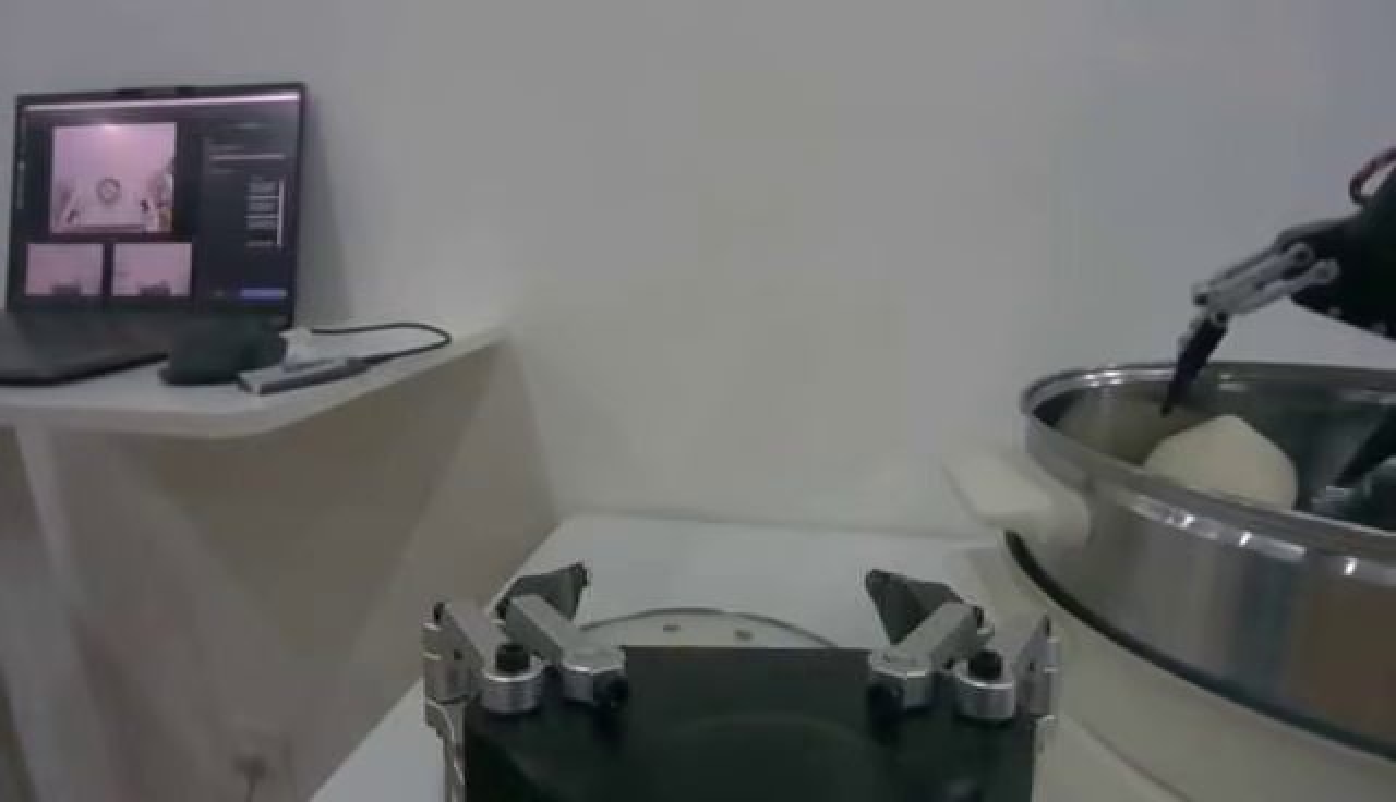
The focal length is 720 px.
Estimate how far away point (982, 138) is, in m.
0.630
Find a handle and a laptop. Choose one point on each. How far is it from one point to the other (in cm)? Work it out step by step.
Handle: at (1019, 502), depth ≈ 30.3 cm
Laptop: at (158, 171), depth ≈ 76.4 cm
Offset across the image ≈ 77.7 cm
Depth offset = 76.4 − 30.3 = 46.1 cm
Straight-line distance = √(offset across the image² + depth offset²) = √(77.7² + 46.1²) = 90.3 cm
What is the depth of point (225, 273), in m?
0.745
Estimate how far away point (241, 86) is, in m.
0.747
